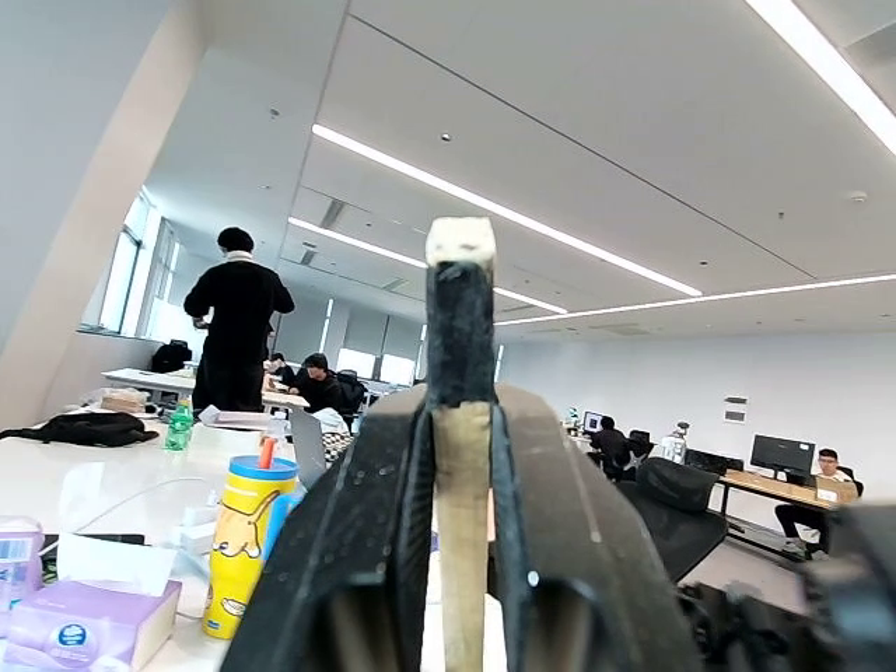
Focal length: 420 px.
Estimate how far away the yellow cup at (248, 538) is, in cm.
48.6
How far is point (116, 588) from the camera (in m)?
0.448
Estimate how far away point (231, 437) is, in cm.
140.9
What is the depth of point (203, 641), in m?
0.492
